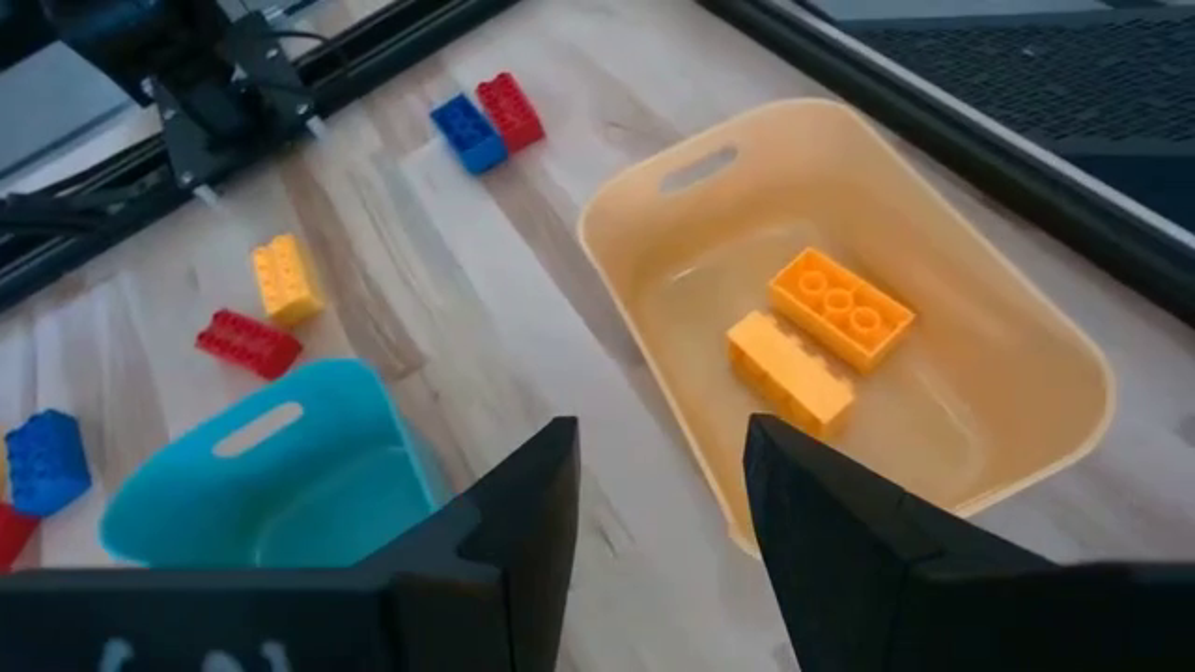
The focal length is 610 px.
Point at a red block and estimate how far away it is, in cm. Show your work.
Position in the image: (238, 338)
Endpoints: (240, 365), (258, 322)
Size in pixels = √((258 − 240)² + (365 − 322)²) = 47 px
Physical size ≈ 2.9 cm
Distance from the camera = focal length × physical size / size in pixels = 610 × 2.9 / 47 = 37.6 cm
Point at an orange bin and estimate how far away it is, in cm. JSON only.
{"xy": [981, 411], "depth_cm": 27.2}
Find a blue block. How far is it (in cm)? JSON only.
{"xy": [475, 140], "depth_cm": 42.6}
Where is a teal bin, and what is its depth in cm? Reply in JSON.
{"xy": [301, 478], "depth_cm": 32.6}
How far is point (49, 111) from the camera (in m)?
0.74
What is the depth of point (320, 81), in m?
0.52
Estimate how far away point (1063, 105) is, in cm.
68.7
